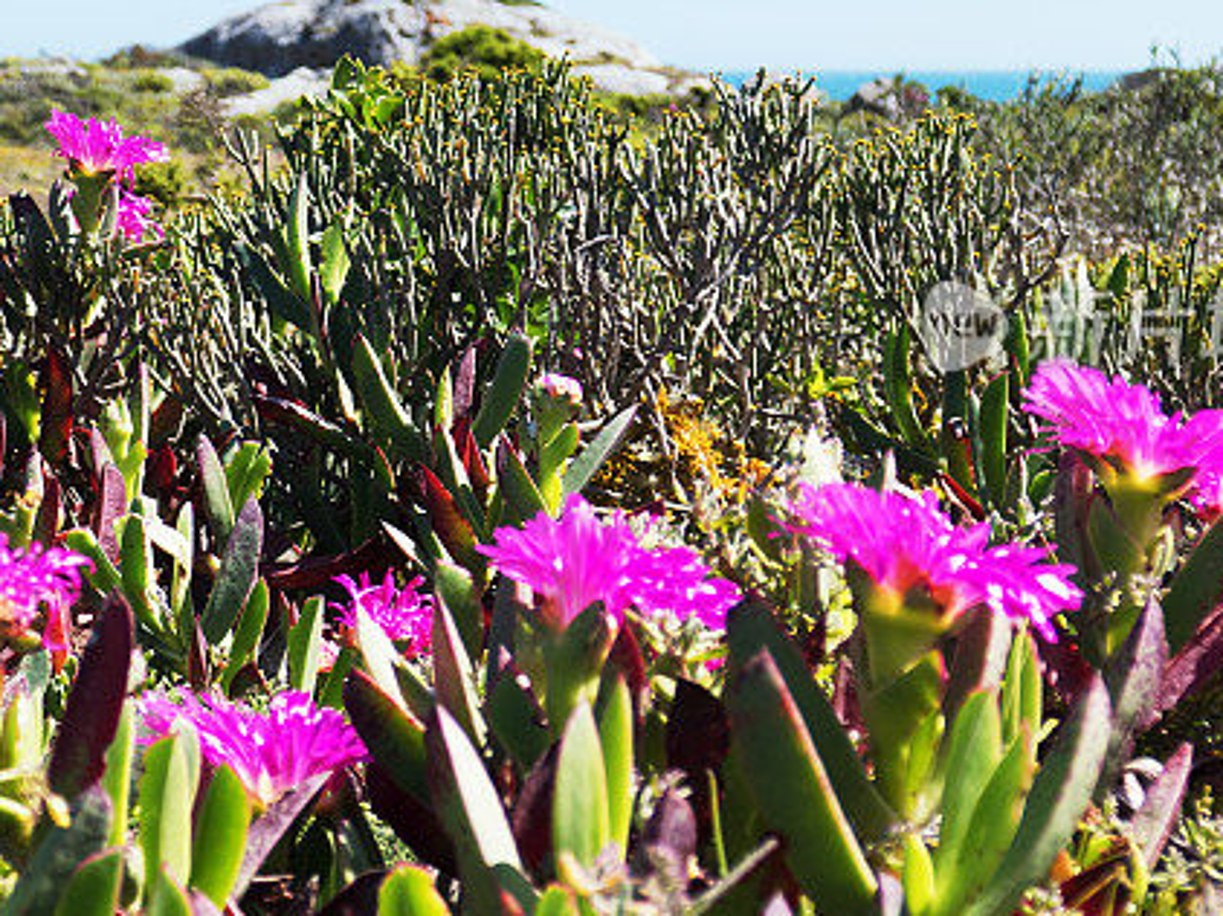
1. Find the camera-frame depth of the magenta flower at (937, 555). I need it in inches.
Around 24.3 inches
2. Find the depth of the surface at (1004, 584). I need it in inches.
Around 24.2 inches
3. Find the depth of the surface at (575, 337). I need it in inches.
Around 36.3 inches
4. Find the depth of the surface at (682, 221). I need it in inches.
Around 36.5 inches
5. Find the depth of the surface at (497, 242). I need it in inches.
Around 36.4 inches
